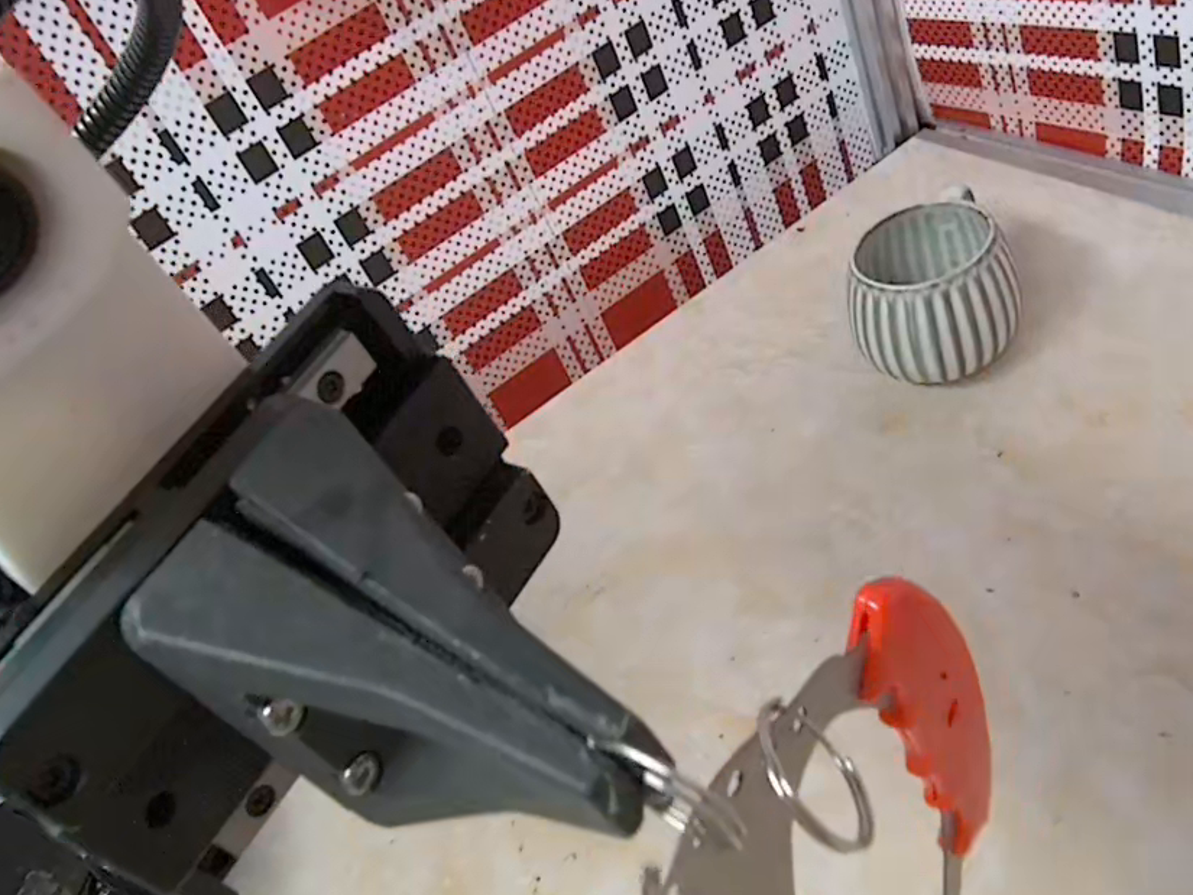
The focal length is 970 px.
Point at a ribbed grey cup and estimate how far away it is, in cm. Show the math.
Position in the image: (914, 337)
Opposite edges: (899, 213), (964, 377)
Apparent size = √((964 - 899)² + (377 - 213)²) = 176 px
True size ≈ 10.9 cm
Distance = focal length · true size / apparent size = 970 · 10.9 / 176 = 60.1 cm
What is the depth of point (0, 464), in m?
0.143
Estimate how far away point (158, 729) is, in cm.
16.3
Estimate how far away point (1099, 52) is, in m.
0.688
